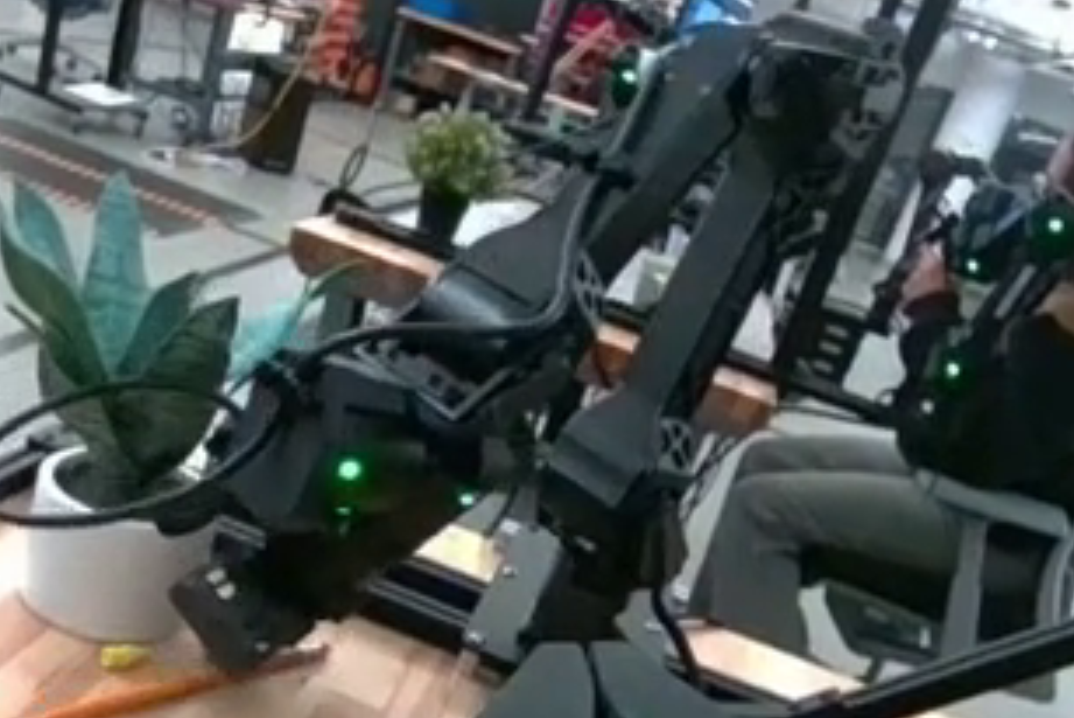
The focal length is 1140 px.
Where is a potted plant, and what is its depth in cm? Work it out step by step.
Location: (460, 148)
Opposite edges: (411, 175), (505, 175)
Span in pixels = 505 - 411 = 94 px
Actual span: about 16.8 cm
Distance from the camera = focal length * actual span / span in pixels = 1140 * 16.8 / 94 = 203.7 cm
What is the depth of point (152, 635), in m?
0.642
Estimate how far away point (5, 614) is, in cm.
63.0
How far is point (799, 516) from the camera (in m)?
1.796
